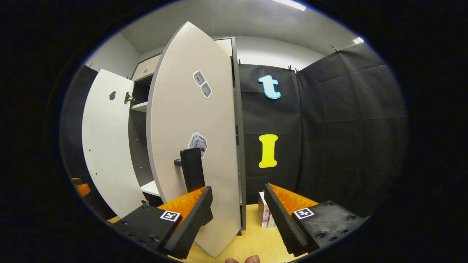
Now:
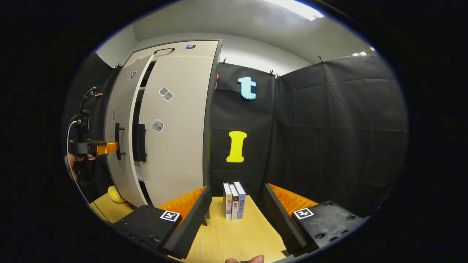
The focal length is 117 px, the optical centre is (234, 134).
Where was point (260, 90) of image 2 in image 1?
[283, 87]
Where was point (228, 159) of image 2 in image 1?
[260, 165]
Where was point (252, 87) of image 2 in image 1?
[274, 85]
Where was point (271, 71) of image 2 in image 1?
[289, 67]
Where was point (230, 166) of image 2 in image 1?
[263, 171]
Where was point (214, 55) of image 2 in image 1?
[231, 55]
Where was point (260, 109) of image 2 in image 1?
[287, 107]
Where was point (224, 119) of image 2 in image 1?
[252, 123]
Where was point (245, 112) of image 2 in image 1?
[272, 113]
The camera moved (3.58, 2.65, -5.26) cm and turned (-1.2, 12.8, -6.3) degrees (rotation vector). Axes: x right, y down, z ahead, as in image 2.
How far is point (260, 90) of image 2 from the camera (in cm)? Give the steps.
Same point in image 1: (283, 87)
Lens distortion: too large to triangulate
Depth ≈ 113.9 cm
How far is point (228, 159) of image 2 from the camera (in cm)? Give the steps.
Same point in image 1: (260, 165)
Lens distortion: too large to triangulate
Depth ≈ 102.5 cm
